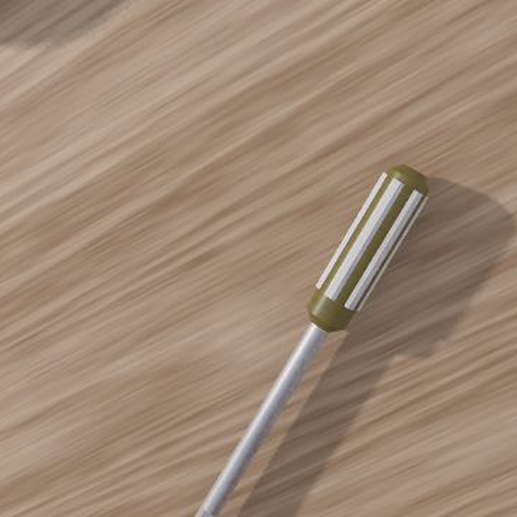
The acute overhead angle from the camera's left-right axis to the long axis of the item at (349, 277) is 60 deg.
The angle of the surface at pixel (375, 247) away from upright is 82 deg.
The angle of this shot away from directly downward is 11 deg.
